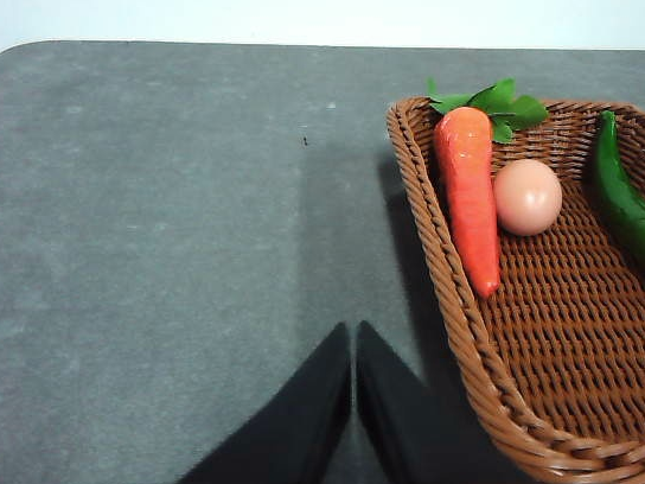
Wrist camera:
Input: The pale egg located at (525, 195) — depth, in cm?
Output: 32.7 cm.
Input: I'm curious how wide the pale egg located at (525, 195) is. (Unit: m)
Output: 0.040 m.
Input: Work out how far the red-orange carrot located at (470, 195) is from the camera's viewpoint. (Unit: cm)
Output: 32.2 cm.
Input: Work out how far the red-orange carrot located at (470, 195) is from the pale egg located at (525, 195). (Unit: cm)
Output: 3.5 cm.
